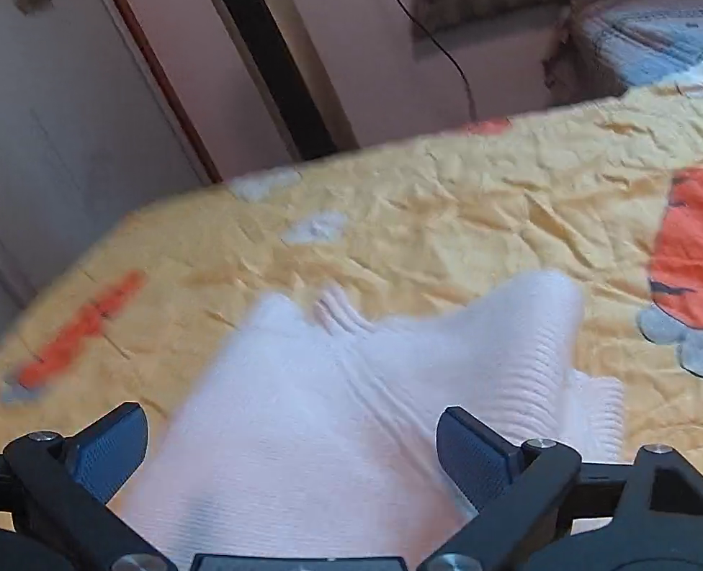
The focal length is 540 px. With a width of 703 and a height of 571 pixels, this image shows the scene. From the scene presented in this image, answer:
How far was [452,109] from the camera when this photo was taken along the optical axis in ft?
4.355

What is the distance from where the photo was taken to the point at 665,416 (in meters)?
0.230

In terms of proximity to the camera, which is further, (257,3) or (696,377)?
(257,3)

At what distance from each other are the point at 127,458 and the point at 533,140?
0.519m

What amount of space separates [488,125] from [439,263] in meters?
0.275

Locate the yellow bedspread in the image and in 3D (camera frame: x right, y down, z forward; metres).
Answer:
[521, 207], at (0.139, -0.063, 0.422)

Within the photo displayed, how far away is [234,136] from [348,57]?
1.440 ft

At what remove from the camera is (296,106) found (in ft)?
3.115

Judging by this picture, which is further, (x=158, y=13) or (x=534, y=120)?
(x=158, y=13)

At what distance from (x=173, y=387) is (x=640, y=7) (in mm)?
1076

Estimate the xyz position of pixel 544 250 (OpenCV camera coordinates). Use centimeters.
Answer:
(14.0, -2.5, 37.2)

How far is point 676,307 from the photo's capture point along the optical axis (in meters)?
0.279

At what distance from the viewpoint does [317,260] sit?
18.88 inches

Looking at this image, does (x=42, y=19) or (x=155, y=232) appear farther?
(x=42, y=19)

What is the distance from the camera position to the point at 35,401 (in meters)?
0.452

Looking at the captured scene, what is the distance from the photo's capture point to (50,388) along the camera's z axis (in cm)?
46.2

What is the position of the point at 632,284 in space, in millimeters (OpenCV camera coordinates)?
(180, -1, 310)

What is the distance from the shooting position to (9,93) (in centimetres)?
95.9
